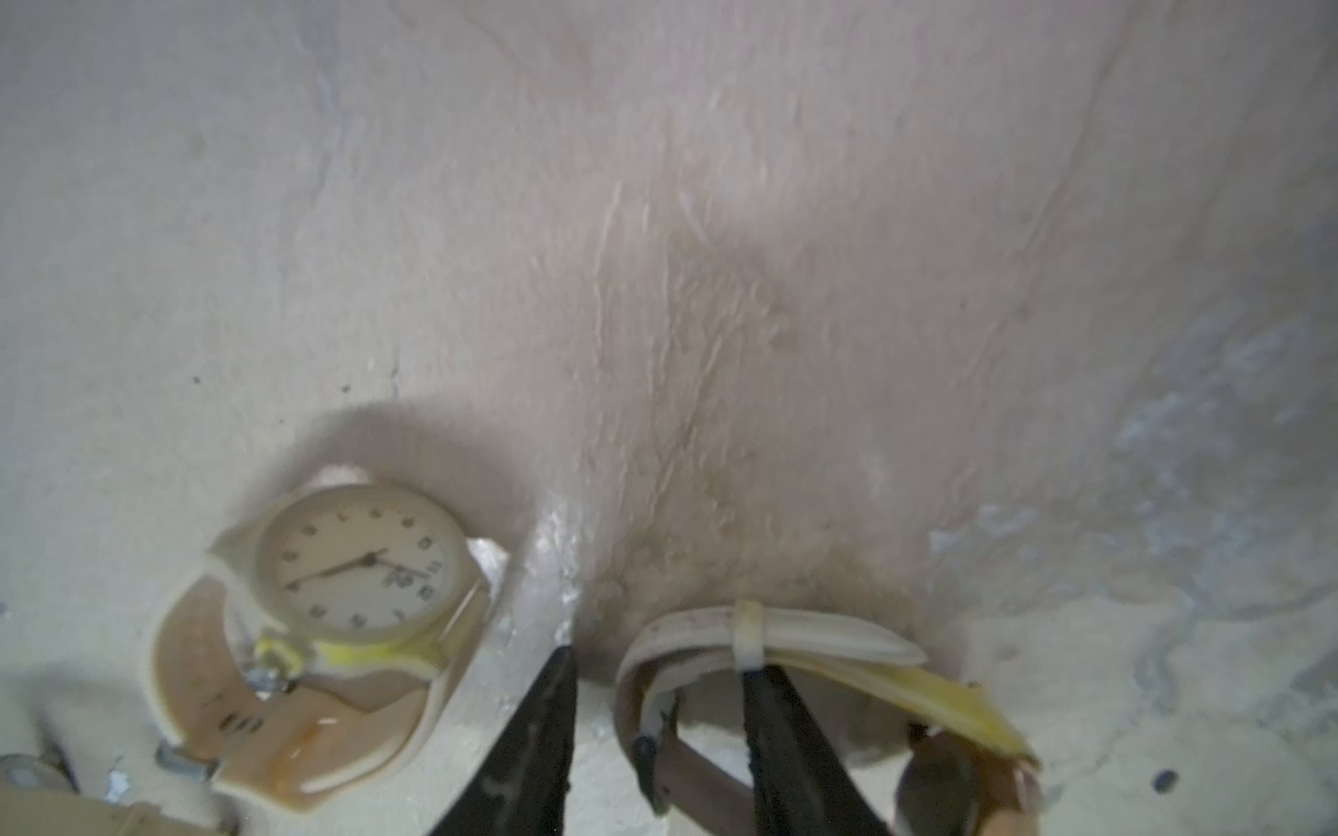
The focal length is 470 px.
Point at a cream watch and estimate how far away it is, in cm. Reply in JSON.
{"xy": [309, 651], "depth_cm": 6.7}
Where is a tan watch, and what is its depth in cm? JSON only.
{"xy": [741, 637], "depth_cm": 8.3}
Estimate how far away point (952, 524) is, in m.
0.089
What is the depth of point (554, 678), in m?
0.083
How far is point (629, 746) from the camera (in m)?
0.094
